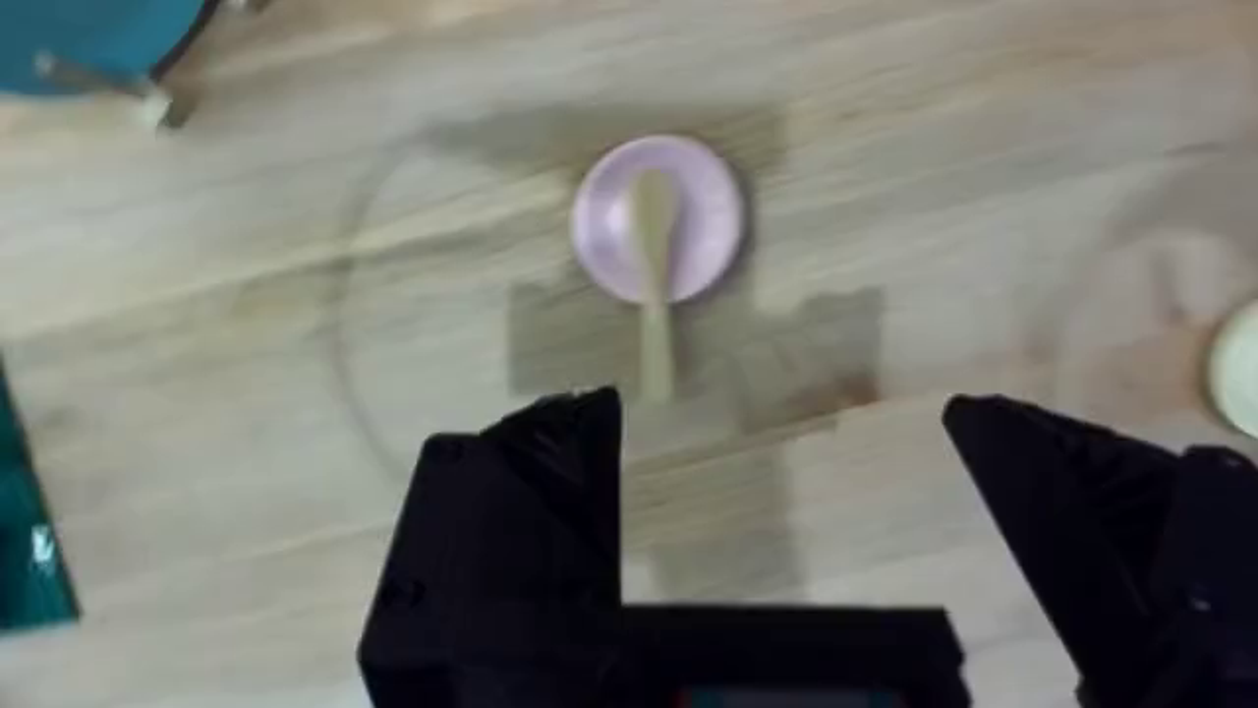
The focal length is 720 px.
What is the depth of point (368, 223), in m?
0.350
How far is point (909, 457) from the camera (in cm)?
38.1
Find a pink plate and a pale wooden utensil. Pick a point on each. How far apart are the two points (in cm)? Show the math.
Pink plate: at (704, 236), depth ≈ 34.9 cm
Pale wooden utensil: at (653, 193), depth ≈ 34.4 cm
Gap in the image plane ≈ 3.2 cm
Depth gap = 34.9 − 34.4 = 0.5 cm
Distance = √(gap in the image plane² + depth gap²) = √(3.2² + 0.5²) = 3.2 cm
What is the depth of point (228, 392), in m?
0.363
